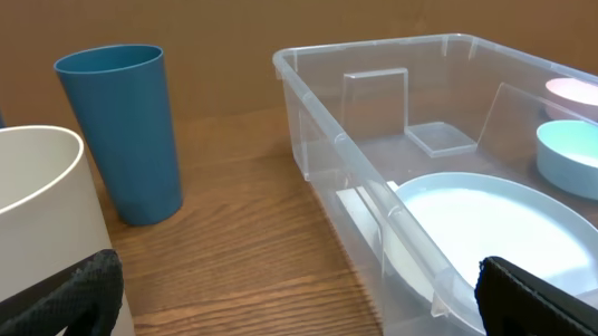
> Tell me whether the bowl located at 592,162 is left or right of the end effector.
right
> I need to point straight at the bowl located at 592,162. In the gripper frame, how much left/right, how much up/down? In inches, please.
11.0 inches to the right; 3.9 inches down
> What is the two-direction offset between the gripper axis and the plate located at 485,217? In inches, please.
6.8 inches to the right; 5.6 inches down
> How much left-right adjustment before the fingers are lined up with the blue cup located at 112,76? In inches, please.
6.1 inches to the left
